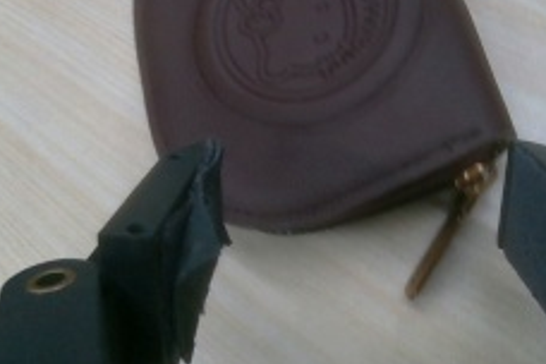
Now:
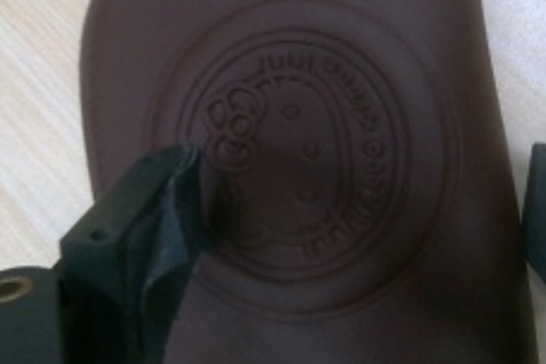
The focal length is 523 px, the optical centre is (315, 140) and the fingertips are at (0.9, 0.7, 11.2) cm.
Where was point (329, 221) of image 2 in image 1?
[340, 50]
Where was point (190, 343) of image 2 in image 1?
[237, 169]
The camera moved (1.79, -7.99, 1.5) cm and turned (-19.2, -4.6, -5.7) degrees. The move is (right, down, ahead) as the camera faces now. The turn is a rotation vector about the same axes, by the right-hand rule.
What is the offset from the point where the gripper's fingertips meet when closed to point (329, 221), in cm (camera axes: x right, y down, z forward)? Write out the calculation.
Same point in image 1: (340, 50)
Lens distortion: small
Without the rotation = (340, 50) rotated by (19.2, 4.6, 5.7) degrees = (408, -145)
Shift in y = -145 - 221 = -366 px
Pixels from centre = -145 - 140 = -285 px
Depth = (focal length * move down - pixels from centre * move ahead) / shift = (523 * (-7.99) - (-285) * 1.5) / (-366) = (-4178.77 - (-427.5)) / (-366) = -3751.27 / (-366) = 10.2 cm
Right of the camera = (x - centre x) * depth / focal length = (329 - 315) * 10.2 / 523 = 0.3 cm
Down from the camera = (y - centre y) * depth / focal length = (221 - 140) * 10.2 / 523 = 1.6 cm
From the fingertips = (right, down, depth) - fingertips = (0.3, 1.6, 10.2) - (0.9, 0.7, 11.2) = (-0.6, 0.9, -1.0) cm
Between the fingers? yes
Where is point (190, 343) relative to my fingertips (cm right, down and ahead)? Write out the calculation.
Same point in image 1: (237, 169)
Lens distortion: small
Without the rotation = (237, 169) rotated by (19.2, 4.6, 5.7) degrees = (284, -16)
Shift in y = -16 - 343 = -359 px
Pixels from centre = -16 - 140 = -156 px
Depth = (focal length * move down - pixels from centre * move ahead) / shift = (523 * (-7.99) - (-156) * 1.5) / (-359) = (-4178.77 - (-234)) / (-359) = -3944.77 / (-359) = 11.0 cm
Right of the camera = (x - centre x) * depth / focal length = (190 - 315) * 11.0 / 523 = -2.6 cm
Down from the camera = (y - centre y) * depth / focal length = (343 - 140) * 11.0 / 523 = 4.3 cm
From the fingertips = (right, down, depth) - fingertips = (-2.6, 4.3, 11.0) - (0.9, 0.7, 11.2) = (-3.5, 3.6, -0.2) cm
Between the fingers? no
